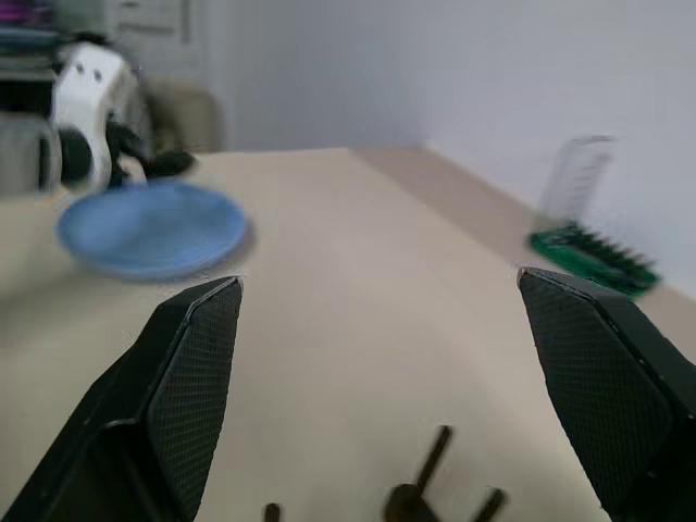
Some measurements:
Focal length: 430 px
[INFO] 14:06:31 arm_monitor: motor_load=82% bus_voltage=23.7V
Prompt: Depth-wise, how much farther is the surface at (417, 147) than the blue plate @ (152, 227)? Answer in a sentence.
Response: The surface at (417, 147) is farther from the camera than the blue plate @ (152, 227) by 41.9cm.

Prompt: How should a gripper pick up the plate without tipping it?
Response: Grip it gently by the rim and keep it level while lifting.

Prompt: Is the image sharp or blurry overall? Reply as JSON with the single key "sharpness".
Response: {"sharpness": "blurry"}

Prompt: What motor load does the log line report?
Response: 82%

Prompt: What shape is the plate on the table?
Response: The plate is round.

